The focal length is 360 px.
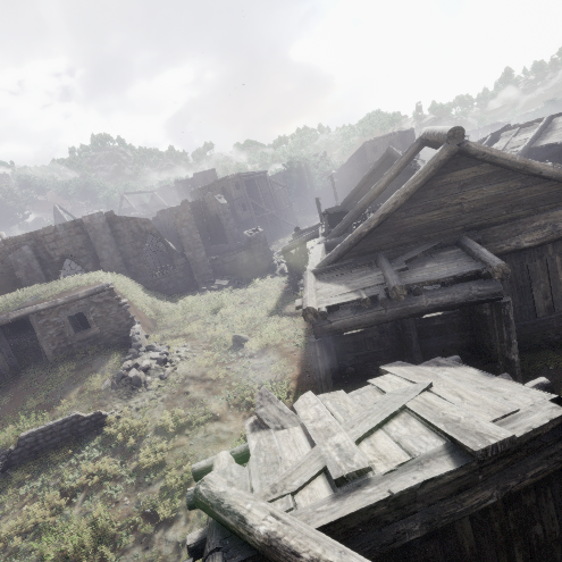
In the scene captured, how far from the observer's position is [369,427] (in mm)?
5126

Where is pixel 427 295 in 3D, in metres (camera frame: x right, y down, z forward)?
(3.53, 0.37, 8.75)

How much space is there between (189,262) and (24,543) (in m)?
19.0

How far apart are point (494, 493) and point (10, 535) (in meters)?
11.2

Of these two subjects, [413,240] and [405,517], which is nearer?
[405,517]

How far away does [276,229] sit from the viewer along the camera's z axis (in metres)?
54.6

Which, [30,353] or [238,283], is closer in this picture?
[30,353]

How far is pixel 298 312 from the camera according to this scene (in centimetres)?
1781

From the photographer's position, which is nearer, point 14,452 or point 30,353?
point 14,452

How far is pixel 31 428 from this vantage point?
1162 cm

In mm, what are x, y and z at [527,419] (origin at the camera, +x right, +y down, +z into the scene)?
(2974, 1677, 4293)

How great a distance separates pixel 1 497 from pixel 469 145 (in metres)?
16.0

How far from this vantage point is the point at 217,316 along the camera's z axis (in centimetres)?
1881

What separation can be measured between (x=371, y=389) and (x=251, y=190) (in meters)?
47.9

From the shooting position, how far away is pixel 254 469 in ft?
17.1

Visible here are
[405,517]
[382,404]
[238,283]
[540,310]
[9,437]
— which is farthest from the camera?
[238,283]

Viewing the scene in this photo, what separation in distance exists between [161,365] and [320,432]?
1017 cm

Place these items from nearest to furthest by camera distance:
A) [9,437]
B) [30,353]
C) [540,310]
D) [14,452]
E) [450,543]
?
[450,543] → [540,310] → [14,452] → [9,437] → [30,353]

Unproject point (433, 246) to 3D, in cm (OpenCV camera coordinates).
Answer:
(418, -91, 1005)

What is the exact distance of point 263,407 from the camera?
6.81 m

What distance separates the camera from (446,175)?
9981 mm

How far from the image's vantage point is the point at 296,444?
5.52 m

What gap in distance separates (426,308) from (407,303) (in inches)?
17.9
